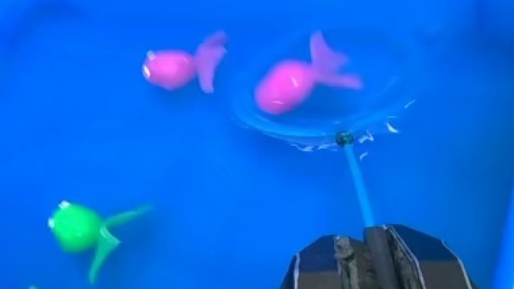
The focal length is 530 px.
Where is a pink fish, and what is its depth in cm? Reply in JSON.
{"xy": [288, 84], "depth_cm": 18.6}
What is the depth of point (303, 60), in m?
0.198
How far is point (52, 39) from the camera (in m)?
0.264
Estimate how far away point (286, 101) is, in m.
0.188
